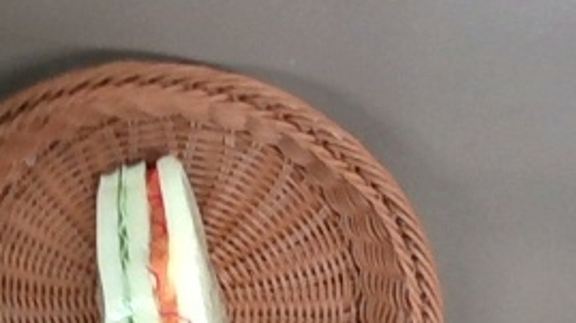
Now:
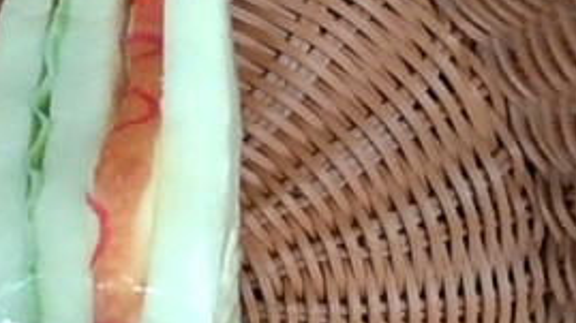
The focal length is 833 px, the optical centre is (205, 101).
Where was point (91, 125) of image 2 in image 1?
[144, 239]
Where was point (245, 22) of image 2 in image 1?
[198, 172]
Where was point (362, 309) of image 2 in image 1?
[269, 286]
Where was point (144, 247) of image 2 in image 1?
[164, 284]
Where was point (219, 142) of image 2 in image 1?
[186, 241]
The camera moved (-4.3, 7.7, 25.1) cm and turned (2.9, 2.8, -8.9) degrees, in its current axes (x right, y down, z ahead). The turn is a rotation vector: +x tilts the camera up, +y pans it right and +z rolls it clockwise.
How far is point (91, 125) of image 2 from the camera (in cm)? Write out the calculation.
Same point in image 1: (144, 239)
Lens distortion: small
Without the rotation = (144, 239) rotated by (-2.9, -2.8, 8.9) degrees = (78, 269)
Shift in y = 269 − 125 = 144 px
Pixels from centre = 269 − 101 = 168 px
Depth = (focal length × move down − pixels from centre × move ahead) ÷ shift = (833 × 7.7 − 168 × 25.1) ÷ 144 = (6414.1 − 4216.8) ÷ 144 = 2197.3 ÷ 144 = 15.3 cm
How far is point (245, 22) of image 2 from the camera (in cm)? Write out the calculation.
Same point in image 1: (198, 172)
Lens distortion: small
Without the rotation = (198, 172) rotated by (-2.9, -2.8, 8.9) degrees = (143, 210)
Shift in y = 210 − 22 = 188 px
Pixels from centre = 210 − 101 = 109 px
Depth = (focal length × move down − pixels from centre × move ahead) ÷ shift = (833 × 7.7 − 109 × 25.1) ÷ 188 = (6414.1 − 2735.9) ÷ 188 = 3678.2 ÷ 188 = 19.6 cm
